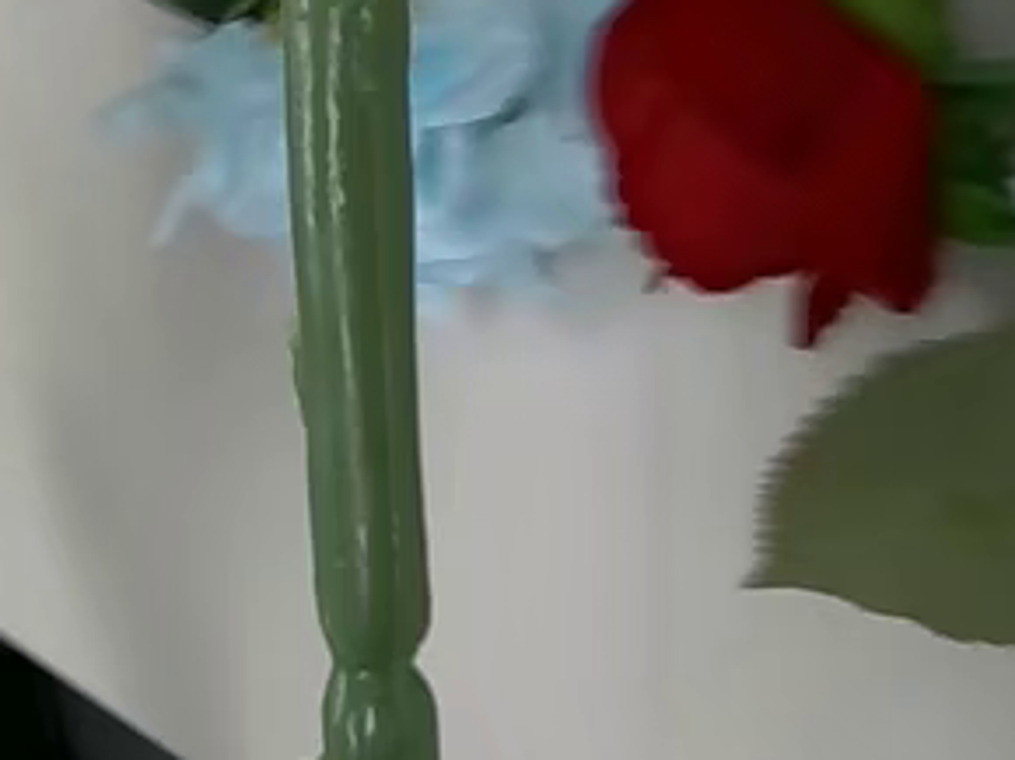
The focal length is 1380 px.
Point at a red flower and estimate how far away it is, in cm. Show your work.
Pixel: (729, 110)
Edge pixels: (609, 158), (919, 71)
Size in pixels = √((919 − 609)² + (158 − 71)²) = 322 px
Actual size ≈ 5.5 cm
Depth = focal length × actual size ÷ size in pixels = 1380 × 5.5 ÷ 322 = 23.6 cm
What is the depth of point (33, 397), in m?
0.64
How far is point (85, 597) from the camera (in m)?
0.66
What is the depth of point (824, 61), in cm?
23.1
